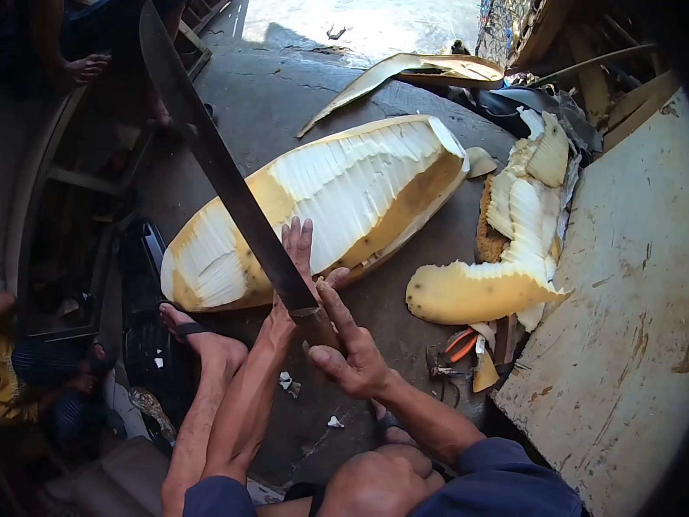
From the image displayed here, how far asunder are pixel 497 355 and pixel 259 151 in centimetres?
76.6

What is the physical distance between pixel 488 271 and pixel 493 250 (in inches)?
2.18

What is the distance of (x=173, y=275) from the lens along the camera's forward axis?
51.4cm

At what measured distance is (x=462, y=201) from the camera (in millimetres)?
546

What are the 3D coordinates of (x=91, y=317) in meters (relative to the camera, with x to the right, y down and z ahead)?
(-0.928, 0.218, 0.621)

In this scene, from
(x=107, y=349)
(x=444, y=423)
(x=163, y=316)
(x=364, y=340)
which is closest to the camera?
(x=364, y=340)

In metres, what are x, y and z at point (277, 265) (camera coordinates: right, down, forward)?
(-0.055, 0.006, 0.213)

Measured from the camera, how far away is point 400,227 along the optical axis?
472mm

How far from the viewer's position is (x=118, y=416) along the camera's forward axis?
0.60 metres

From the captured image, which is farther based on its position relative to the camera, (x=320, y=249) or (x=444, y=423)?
(x=320, y=249)

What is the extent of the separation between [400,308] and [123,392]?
1000 millimetres

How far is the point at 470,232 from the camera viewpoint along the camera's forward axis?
53.5 centimetres

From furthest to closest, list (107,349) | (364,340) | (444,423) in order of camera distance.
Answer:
1. (107,349)
2. (444,423)
3. (364,340)

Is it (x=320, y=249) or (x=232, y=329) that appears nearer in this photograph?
(x=320, y=249)

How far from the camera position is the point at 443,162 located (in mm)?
412

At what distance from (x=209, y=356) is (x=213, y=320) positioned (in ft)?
0.30

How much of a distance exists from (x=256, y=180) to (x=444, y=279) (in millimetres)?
443

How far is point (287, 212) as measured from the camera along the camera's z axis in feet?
1.60

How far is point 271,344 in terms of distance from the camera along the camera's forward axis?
0.37 meters

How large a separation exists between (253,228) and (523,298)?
516mm

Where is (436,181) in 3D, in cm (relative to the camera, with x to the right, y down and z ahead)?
(16.2, -13.3, 43.1)

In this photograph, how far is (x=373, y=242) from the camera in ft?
1.54

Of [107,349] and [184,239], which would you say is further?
[107,349]
